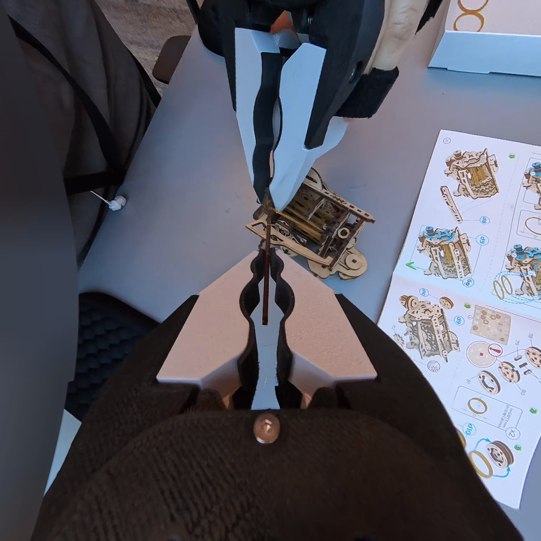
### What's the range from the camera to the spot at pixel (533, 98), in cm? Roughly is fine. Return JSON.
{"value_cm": 22}

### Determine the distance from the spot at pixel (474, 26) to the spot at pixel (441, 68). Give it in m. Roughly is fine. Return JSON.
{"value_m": 0.05}

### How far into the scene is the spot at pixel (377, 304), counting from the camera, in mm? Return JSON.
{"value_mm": 220}

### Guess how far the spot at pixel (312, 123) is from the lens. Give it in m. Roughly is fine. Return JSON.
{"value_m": 0.12}

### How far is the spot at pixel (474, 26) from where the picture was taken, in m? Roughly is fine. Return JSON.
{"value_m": 0.23}

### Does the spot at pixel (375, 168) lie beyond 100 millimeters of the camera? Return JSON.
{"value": true}

